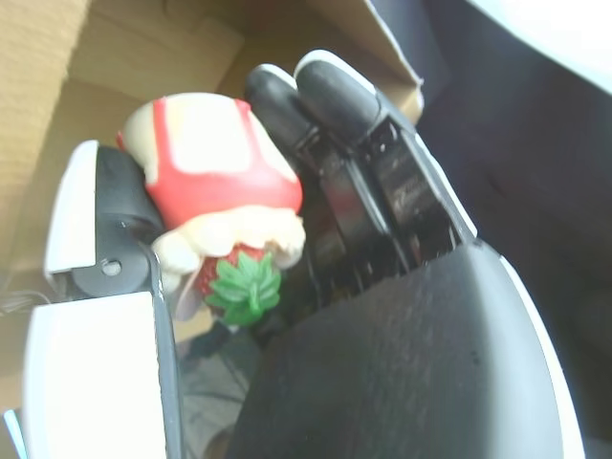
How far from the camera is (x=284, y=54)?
258 millimetres

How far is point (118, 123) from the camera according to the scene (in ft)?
0.84

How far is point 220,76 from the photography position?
28.7 cm

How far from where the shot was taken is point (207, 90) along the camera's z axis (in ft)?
0.95

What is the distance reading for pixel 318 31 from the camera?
0.774ft

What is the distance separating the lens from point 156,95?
26.4 centimetres

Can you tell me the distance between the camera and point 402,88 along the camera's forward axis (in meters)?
0.21
